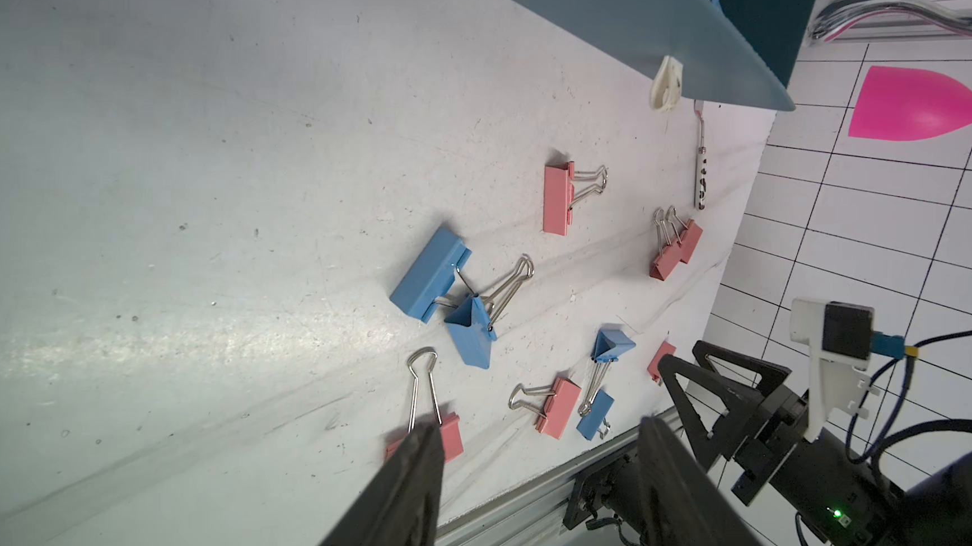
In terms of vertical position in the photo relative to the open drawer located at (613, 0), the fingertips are further down.
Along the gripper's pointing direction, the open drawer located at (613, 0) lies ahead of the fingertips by 7.7 cm.
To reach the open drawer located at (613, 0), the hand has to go right.
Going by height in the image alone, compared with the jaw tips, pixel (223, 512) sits lower.
